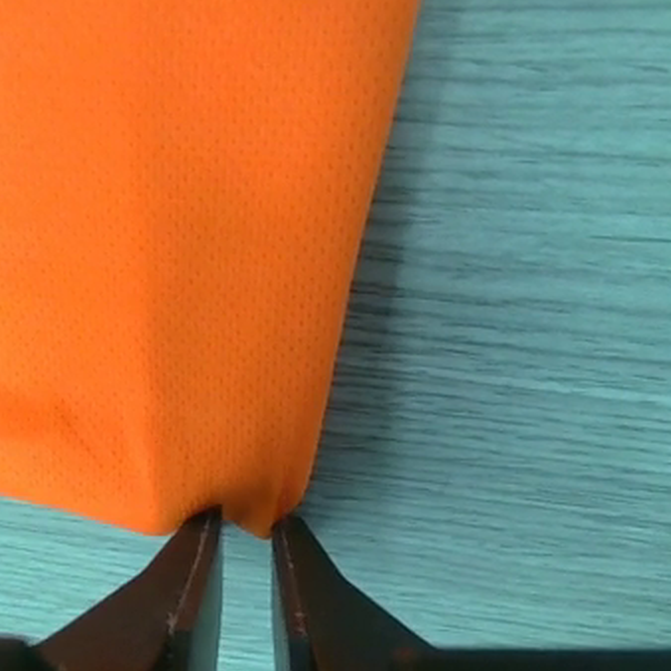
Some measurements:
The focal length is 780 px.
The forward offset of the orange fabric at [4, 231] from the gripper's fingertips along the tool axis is 29 mm.
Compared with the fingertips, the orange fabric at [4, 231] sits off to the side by 40 mm to the left.
